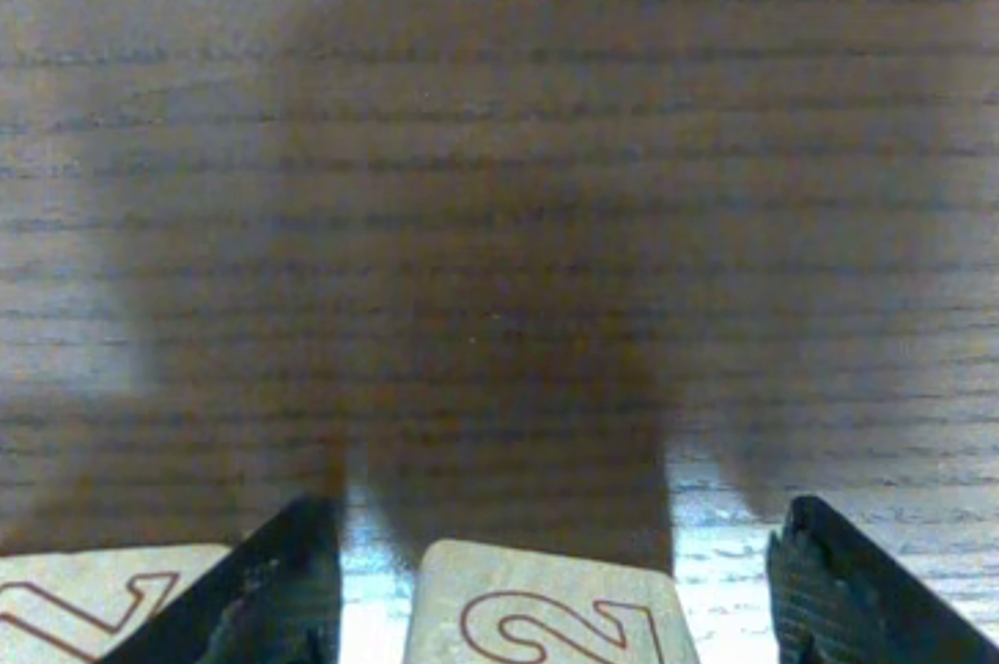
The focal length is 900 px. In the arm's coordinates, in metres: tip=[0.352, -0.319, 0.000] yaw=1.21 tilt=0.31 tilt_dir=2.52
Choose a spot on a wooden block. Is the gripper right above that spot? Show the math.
Wooden block: pixel (553, 643)
Where the gripper would land: (542, 549)
Offset right in the image ≈ 0.001 m
Offset up in the image ≈ -0.005 m
Image right, in the arm's axes = (cos(yaw), sin(yaw)) = (cos(1.21), sin(1.21)) = (0.353, 0.936)
Image up, in the arm's axes = (-sin(yaw), cos(yaw)) = (-0.936, 0.353)
Move = offset right · image right + offset up · image up = 0.001 · (0.353, 0.936) + (-0.005) · (-0.936, 0.353) = (0.005, -0.001) m
Target = tip + move = (0.352, -0.319) + (0.005, -0.001) = (0.357, -0.320) m
Distance to move = √(0.005² + (-0.001)²) = 0.005 m
Lined up (within 0.02 m)? 0.005 < 0.02, so yes
